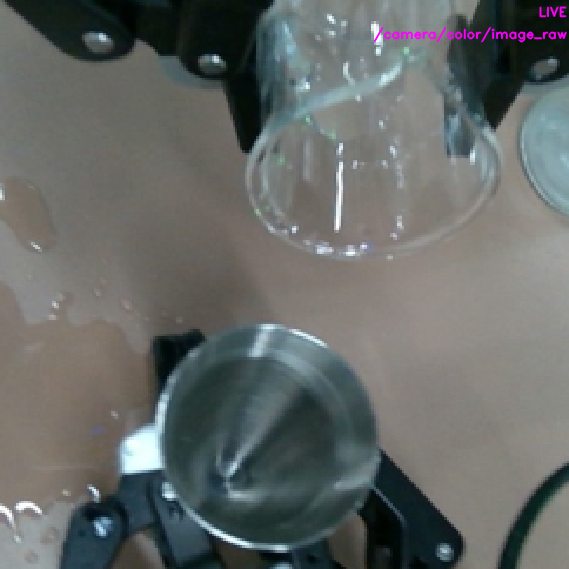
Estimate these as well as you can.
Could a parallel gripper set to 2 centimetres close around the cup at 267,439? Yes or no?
no
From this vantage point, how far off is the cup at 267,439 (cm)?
16.6 centimetres
